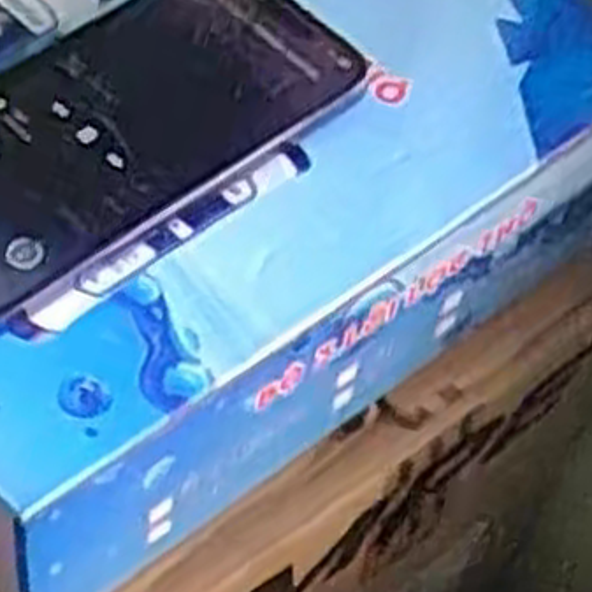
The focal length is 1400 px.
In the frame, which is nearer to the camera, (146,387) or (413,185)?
(146,387)

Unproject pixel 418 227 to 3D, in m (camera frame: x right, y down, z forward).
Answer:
(0.036, -0.020, 0.419)

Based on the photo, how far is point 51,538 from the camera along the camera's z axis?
371 millimetres

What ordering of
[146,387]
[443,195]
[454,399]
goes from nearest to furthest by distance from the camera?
[146,387] < [443,195] < [454,399]

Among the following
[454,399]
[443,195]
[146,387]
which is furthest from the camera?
[454,399]

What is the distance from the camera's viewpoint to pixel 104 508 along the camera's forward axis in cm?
37.7

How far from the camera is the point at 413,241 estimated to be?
414 millimetres

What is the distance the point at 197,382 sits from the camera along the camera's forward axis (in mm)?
380

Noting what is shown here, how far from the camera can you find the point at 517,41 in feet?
1.56

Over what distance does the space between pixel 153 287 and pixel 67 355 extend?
0.03 metres

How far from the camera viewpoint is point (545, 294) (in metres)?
0.51

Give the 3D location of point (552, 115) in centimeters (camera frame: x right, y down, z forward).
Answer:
(8.2, -5.8, 46.0)

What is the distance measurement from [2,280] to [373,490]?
0.15 m

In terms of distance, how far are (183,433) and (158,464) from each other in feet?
0.04

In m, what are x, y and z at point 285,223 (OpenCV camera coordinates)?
(-0.003, -0.021, 0.423)

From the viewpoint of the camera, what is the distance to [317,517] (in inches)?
17.98

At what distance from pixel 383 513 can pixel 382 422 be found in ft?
0.11

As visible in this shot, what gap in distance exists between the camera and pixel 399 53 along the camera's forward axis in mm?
472

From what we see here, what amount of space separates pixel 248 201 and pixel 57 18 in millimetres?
99

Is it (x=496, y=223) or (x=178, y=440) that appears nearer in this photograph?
(x=178, y=440)

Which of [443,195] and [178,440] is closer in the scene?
[178,440]

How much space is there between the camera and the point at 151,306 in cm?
39.8

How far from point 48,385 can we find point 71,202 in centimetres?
5.8
